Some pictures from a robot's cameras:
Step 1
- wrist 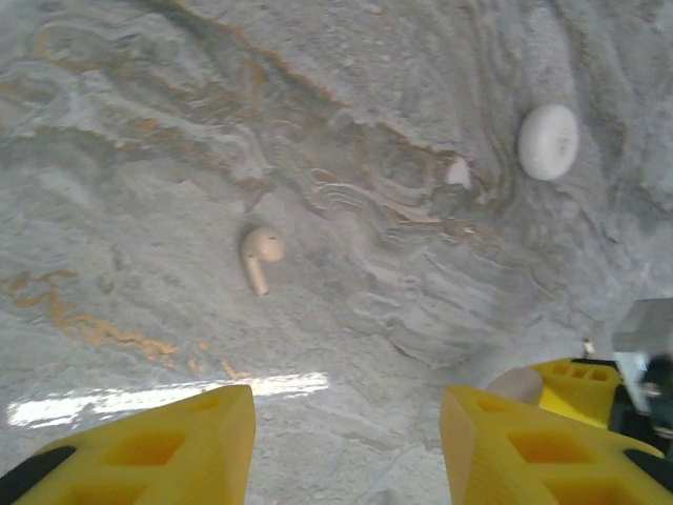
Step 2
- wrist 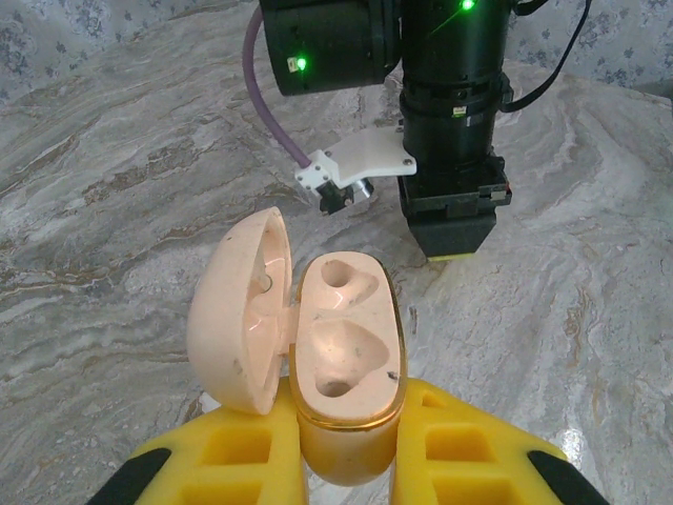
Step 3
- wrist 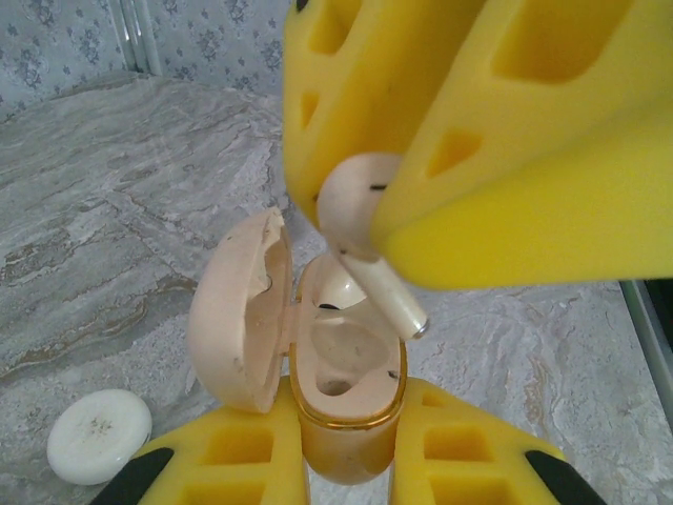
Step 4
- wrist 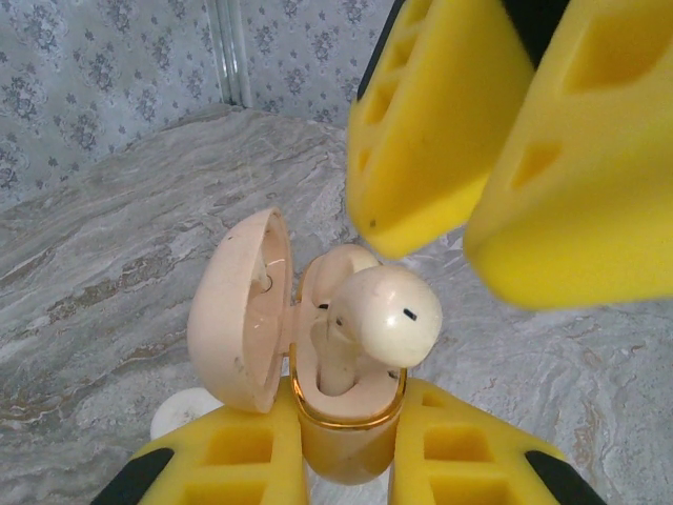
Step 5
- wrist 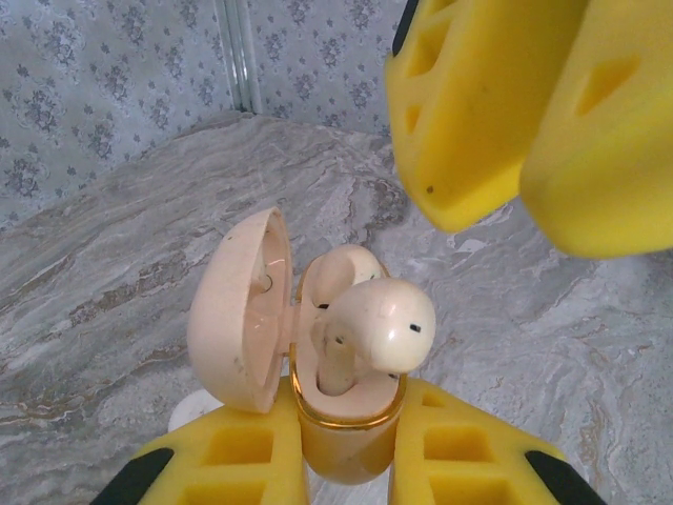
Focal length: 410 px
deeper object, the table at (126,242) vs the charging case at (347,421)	The table
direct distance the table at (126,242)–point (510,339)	40.3 centimeters
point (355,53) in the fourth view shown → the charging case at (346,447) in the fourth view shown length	68.5 centimeters
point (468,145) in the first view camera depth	25.4 centimeters
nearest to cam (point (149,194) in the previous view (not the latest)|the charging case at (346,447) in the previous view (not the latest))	The charging case at (346,447) in the previous view (not the latest)
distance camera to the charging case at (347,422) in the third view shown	6.9 centimeters
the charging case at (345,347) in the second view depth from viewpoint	8.0 centimeters
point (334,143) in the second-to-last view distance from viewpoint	61.9 centimeters
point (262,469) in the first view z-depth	21.2 centimeters
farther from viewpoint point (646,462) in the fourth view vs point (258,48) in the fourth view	Point (258,48) in the fourth view
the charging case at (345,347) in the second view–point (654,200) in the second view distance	45.9 centimeters
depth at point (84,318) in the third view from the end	29.1 centimeters
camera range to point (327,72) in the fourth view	70.4 centimeters
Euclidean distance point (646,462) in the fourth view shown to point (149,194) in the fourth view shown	53.1 centimeters
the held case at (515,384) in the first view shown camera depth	21.9 centimeters
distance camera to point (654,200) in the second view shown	40.6 centimeters
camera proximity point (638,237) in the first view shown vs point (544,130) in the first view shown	Point (544,130) in the first view shown
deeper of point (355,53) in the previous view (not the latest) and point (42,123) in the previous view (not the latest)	Point (355,53) in the previous view (not the latest)
